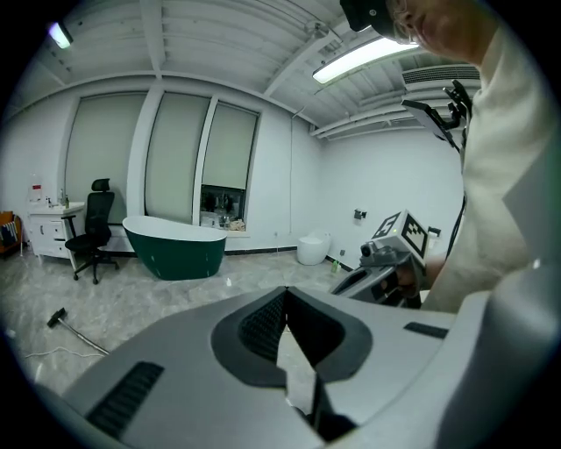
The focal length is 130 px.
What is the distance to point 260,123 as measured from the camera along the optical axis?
1921mm

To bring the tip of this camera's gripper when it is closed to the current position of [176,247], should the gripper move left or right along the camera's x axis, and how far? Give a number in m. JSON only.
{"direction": "left", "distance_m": 1.105}

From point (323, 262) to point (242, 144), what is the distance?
2612 mm

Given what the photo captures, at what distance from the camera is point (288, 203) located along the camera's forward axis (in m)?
2.551

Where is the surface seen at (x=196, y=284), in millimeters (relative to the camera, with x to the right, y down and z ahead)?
(-998, 692, 1298)

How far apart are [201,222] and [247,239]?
0.845m

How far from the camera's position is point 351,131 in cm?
206.7

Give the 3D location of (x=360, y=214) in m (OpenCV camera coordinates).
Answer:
(1.242, -0.165, 1.960)

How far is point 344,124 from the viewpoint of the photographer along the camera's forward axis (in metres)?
1.798

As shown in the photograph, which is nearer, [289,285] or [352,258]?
[289,285]

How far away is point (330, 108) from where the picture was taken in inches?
73.49

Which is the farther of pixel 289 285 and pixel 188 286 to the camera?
pixel 289 285

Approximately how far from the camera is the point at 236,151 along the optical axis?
1986mm

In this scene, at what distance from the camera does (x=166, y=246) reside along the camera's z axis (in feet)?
3.532

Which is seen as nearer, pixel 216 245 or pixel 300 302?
pixel 300 302

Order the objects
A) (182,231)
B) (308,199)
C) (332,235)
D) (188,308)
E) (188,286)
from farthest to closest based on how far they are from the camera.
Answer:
(308,199)
(332,235)
(182,231)
(188,286)
(188,308)

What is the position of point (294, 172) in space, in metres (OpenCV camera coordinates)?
(0.223, -1.013, 2.461)

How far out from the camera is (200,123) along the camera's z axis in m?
1.551

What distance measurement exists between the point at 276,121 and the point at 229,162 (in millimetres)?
1137

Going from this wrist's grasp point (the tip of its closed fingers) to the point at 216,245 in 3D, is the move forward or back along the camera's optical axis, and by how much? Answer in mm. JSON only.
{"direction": "forward", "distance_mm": 1330}

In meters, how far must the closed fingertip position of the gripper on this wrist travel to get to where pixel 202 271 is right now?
1.701

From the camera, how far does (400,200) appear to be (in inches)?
60.12

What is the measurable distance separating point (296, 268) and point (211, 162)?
7.202 ft

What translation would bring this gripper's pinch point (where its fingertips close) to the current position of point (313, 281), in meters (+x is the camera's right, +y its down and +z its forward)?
(0.422, 0.772, 1.688)

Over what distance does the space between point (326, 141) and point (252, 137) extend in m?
1.642

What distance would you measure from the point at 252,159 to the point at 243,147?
0.841ft

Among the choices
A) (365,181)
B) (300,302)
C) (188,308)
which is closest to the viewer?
(300,302)
